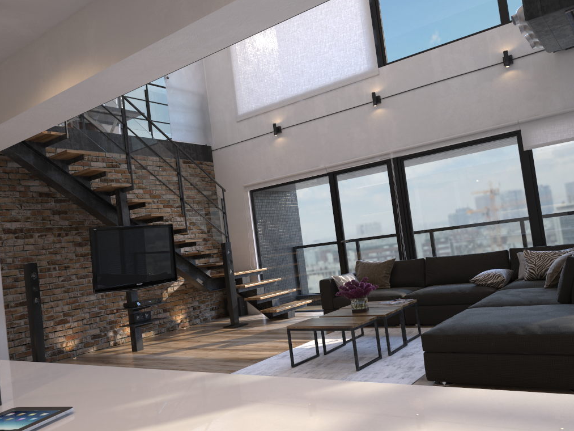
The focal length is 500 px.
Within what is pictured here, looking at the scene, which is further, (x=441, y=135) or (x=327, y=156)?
(x=327, y=156)

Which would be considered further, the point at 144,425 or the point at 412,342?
the point at 412,342

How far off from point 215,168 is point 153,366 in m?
4.36

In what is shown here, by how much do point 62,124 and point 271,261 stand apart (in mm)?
3659

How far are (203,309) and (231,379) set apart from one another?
7.09m

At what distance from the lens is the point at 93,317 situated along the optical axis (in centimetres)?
654

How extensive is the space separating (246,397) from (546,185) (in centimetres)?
570

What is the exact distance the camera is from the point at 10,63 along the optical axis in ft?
12.3

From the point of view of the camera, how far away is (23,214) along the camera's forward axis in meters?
6.01

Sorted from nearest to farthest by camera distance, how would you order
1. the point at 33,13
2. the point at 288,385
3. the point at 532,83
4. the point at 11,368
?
the point at 288,385, the point at 11,368, the point at 33,13, the point at 532,83

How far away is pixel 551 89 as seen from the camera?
18.6 feet

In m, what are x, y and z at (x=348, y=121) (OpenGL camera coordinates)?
(0.88, 1.35, -7.21)

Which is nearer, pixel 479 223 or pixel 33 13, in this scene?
pixel 33 13

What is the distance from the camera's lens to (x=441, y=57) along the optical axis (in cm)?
640

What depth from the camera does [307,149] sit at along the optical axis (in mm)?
7616

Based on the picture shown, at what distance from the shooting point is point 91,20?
3.13m

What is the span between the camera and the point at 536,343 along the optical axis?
2.87m

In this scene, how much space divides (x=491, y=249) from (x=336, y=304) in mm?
2035

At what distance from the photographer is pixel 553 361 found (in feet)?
9.29

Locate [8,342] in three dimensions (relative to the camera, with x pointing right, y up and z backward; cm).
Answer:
(-315, -143, -567)

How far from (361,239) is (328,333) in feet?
6.30

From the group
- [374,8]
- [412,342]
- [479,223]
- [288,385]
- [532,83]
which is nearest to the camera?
[288,385]

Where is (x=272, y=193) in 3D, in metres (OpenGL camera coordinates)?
(-0.24, 0.36, -8.12)
